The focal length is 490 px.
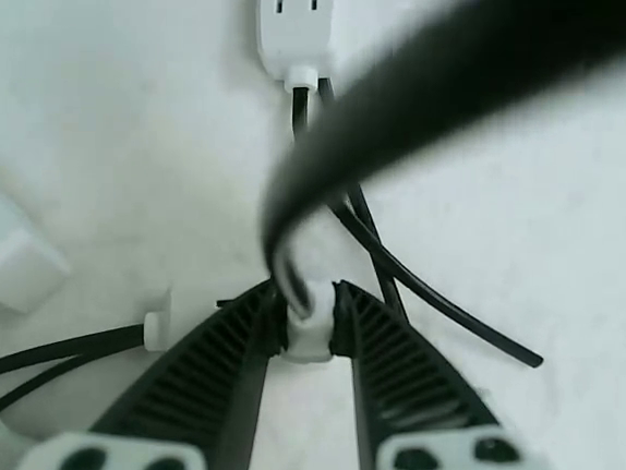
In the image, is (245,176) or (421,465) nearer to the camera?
(421,465)

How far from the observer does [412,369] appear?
9.8 centimetres

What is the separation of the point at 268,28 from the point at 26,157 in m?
0.091

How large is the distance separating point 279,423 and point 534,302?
0.090 m

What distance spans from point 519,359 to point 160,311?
113 mm

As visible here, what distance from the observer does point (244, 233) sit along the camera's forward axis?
0.534 feet

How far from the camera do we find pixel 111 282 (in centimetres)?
15.7

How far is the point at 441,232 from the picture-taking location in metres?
0.165

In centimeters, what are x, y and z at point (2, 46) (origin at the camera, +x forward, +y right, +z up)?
(17.8, -11.0, 6.7)

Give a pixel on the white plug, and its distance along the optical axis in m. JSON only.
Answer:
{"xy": [311, 334], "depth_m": 0.124}

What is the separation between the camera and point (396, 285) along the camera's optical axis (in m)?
0.157

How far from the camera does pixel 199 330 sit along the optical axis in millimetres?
109

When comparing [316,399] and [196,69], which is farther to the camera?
[196,69]

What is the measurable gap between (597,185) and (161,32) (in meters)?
0.166

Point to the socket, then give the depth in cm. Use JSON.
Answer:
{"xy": [295, 12], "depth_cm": 16.1}

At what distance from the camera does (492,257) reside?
0.535 feet

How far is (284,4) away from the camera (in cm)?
16.2

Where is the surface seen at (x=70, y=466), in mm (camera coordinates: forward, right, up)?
(72, -35, -33)

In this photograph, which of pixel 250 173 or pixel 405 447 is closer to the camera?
pixel 405 447
